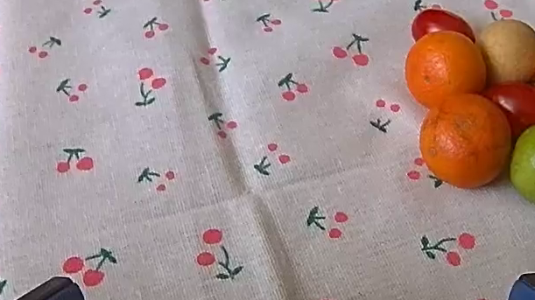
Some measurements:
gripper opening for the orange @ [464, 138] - 31 millimetres
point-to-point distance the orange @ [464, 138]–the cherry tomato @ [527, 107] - 34 millimetres
